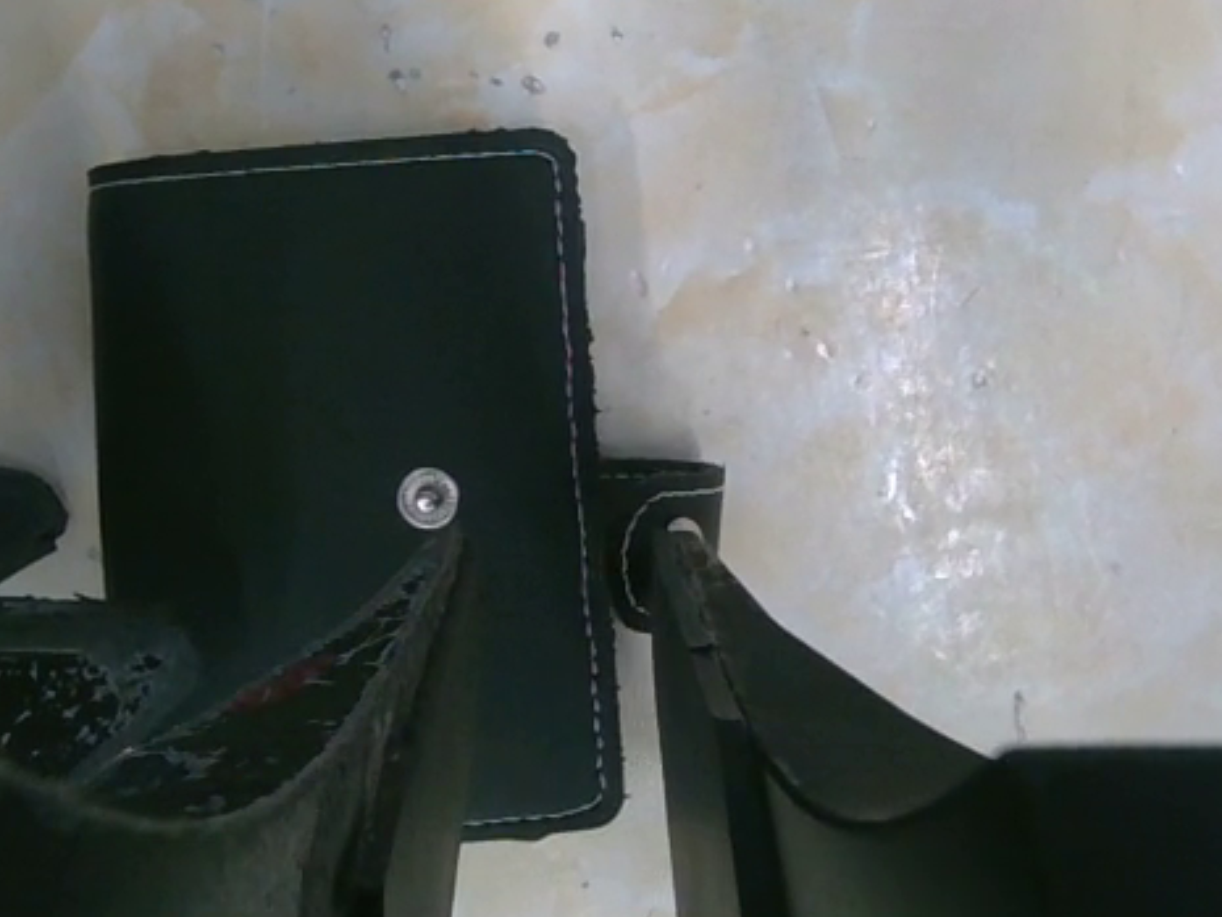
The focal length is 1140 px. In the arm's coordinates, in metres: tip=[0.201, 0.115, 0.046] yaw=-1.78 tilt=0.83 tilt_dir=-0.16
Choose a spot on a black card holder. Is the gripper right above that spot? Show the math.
Black card holder: pixel (332, 282)
Where the gripper would land: (579, 527)
Offset right in the image ≈ -0.036 m
Offset up in the image ≈ 0.036 m
Image right, in the arm's axes = (cos(yaw), sin(yaw)) = (cos(-1.78), sin(-1.78)) = (-0.208, -0.978)
Image up, in the arm's axes = (-sin(yaw), cos(yaw)) = (0.978, -0.208)
Move = offset right * image right + offset up * image up = -0.036 * (-0.208, -0.978) + 0.036 * (0.978, -0.208) = (0.043, 0.028) m
New position = tip + move = (0.201, 0.115) + (0.043, 0.028) = (0.244, 0.143) m
Length of the move = sqrt(0.043^2 + 0.028^2) = 0.051 m
Lined up (within 0.02 m)? 0.051 >= 0.02, so no
